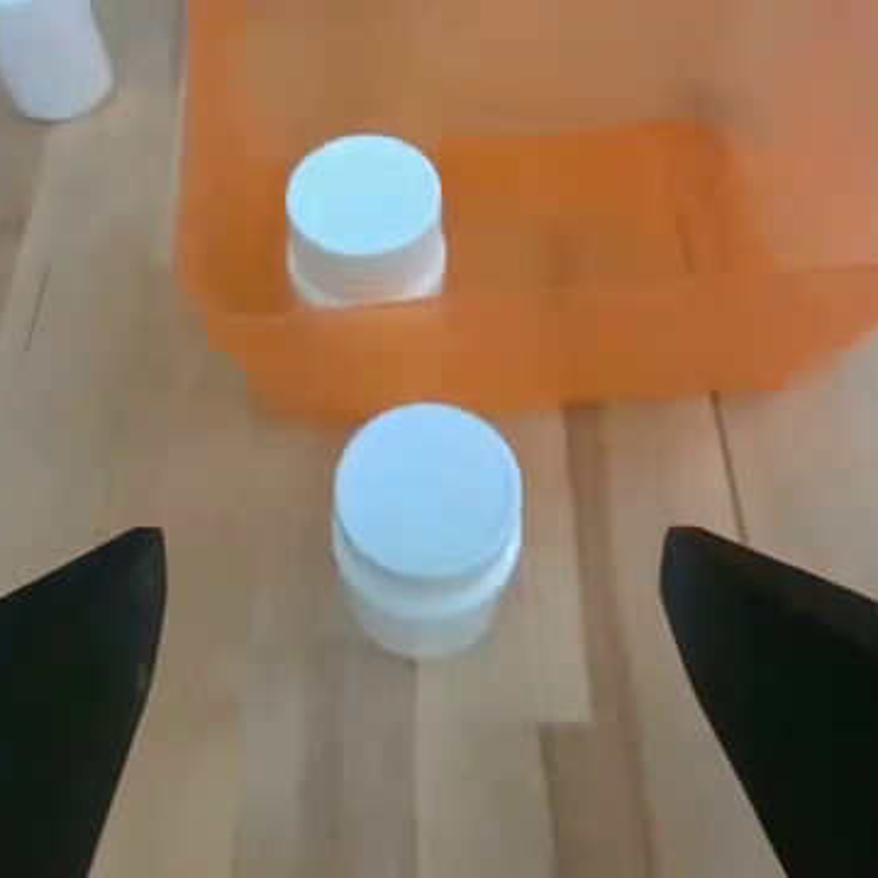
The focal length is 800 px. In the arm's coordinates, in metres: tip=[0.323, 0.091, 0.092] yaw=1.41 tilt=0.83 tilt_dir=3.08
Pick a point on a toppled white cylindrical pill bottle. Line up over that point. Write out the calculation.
Toppled white cylindrical pill bottle: at (425, 523)
Spot straight below the gripper: (446, 695)
Gap right in the picture ≈ -0.002 m
Gap up in the picture ≈ 0.020 m
Picture right, in the arm's axes = (cos(yaw), sin(yaw)) = (cos(1.41), sin(1.41)) = (0.160, 0.987)
Picture up, in the arm's axes = (-sin(yaw), cos(yaw)) = (-0.987, 0.160)
Move = gap right × picture right + gap up × picture up = -0.002 × (0.160, 0.987) + 0.020 × (-0.987, 0.160) = (-0.020, 0.001) m
Target = tip + move = (0.323, 0.091) + (-0.020, 0.001) = (0.303, 0.092) m
Length of the move = √((-0.020)² + 0.001²) = 0.02002 m
Already lined up (within 0.02 m)? 0.02002 ≥ 0.02, so no
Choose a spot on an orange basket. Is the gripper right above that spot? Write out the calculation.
Orange basket: at (718, 196)
Spot straight below the gripper: (446, 695)
Gap right in the picture ≈ 0.099 m
Gap up in the picture ≈ 0.160 m
Picture right, in the arm's axes = (cos(yaw), sin(yaw)) = (cos(1.41), sin(1.41)) = (0.160, 0.987)
Picture up, in the arm's axes = (-sin(yaw), cos(yaw)) = (-0.987, 0.160)
Move = gap right × picture right + gap up × picture up = 0.099 × (0.160, 0.987) + 0.160 × (-0.987, 0.160) = (-0.142, 0.123) m
Target = tip + move = (0.323, 0.091) + (-0.142, 0.123) = (0.181, 0.214) m
Length of the move = √((-0.142)² + 0.123²) = 0.188 m
Lined up (within 0.02 m)? 0.188 ≥ 0.02, so no
